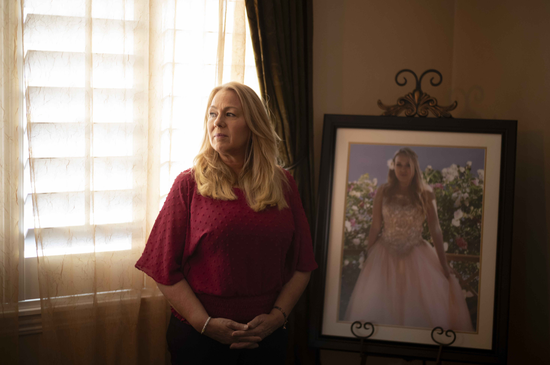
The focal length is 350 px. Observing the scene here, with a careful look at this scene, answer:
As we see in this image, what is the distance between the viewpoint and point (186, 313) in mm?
1328

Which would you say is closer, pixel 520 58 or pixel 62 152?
pixel 62 152

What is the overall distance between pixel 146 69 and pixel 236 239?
965 millimetres

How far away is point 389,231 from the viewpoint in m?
1.75

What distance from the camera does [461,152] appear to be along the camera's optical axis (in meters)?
1.77

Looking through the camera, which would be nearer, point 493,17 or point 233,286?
point 233,286

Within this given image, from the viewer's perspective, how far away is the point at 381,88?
2266 mm

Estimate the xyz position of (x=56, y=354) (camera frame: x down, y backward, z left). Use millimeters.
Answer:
(772, -1594, 979)

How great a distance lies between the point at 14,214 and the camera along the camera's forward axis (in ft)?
5.06

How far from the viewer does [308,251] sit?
1.56 m

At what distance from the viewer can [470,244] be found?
1717mm

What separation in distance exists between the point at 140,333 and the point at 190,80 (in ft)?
4.28

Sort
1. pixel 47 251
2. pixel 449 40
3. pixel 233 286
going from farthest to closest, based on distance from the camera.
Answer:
pixel 449 40, pixel 47 251, pixel 233 286

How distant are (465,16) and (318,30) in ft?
3.18

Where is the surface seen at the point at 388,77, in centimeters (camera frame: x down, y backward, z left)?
(-67, -227, -73)

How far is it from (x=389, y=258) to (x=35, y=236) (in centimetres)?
162

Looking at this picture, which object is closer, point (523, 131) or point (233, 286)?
point (233, 286)

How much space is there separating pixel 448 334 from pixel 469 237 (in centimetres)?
47

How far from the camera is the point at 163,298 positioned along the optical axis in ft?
5.80

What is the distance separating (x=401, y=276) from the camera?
1716 millimetres

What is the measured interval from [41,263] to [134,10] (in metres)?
1.23

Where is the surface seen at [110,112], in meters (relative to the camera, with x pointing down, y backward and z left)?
(-0.33, -1.66, 0.77)

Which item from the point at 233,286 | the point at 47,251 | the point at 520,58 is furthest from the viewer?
the point at 520,58
